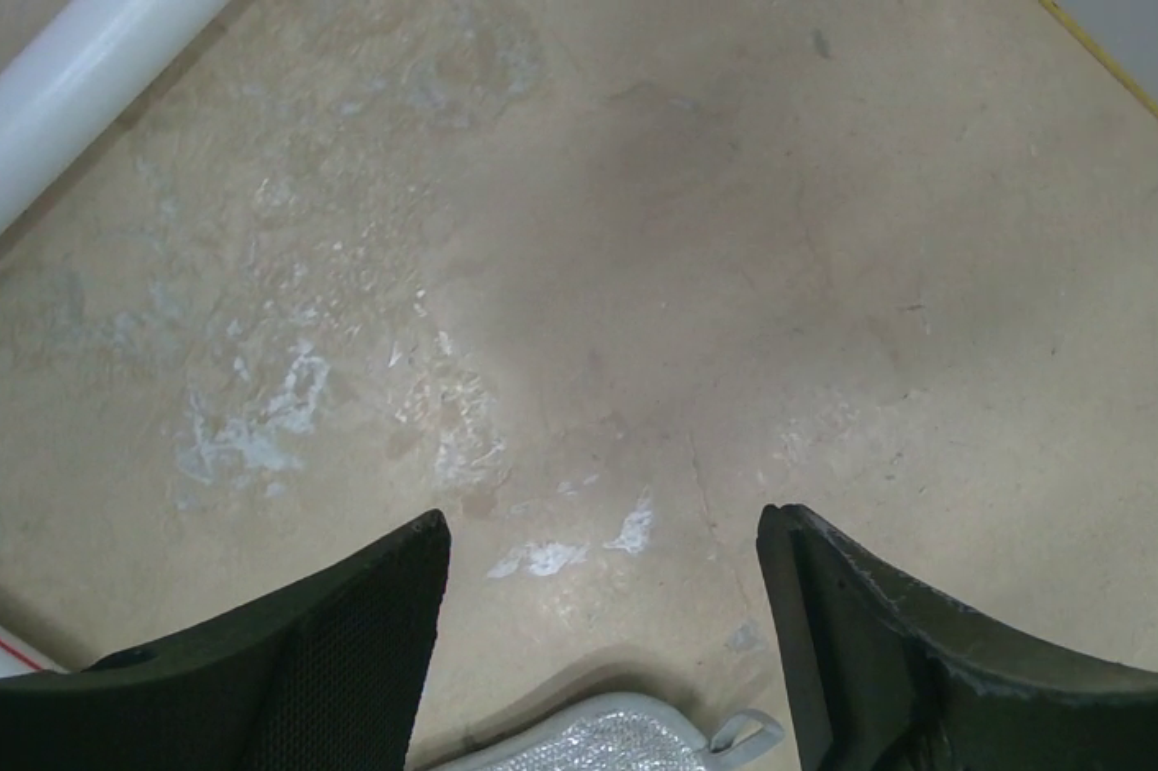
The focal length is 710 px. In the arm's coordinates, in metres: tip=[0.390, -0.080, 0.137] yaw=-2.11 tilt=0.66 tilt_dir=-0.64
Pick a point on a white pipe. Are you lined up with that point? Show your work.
White pipe: pixel (110, 41)
Where the gripper would land if lowered vertically: (606, 402)
Error right in the picture: about -0.145 m
Error up in the picture: about 0.115 m
Picture right, in the arm's axes = (cos(yaw), sin(yaw)) = (cos(-2.11), sin(-2.11)) = (-0.513, -0.858)
Picture up, in the arm's axes = (-sin(yaw), cos(yaw)) = (0.858, -0.513)
Move = error right * picture right + error up * picture up = -0.145 * (-0.513, -0.858) + 0.115 * (0.858, -0.513) = (0.173, 0.065) m
Target = tip + move = (0.390, -0.080) + (0.173, 0.065) = (0.563, -0.015) m
Distance to move = sqrt(0.173^2 + 0.065^2) = 0.185 m
Lined up (within 0.02 m)? 0.185 >= 0.02, so no
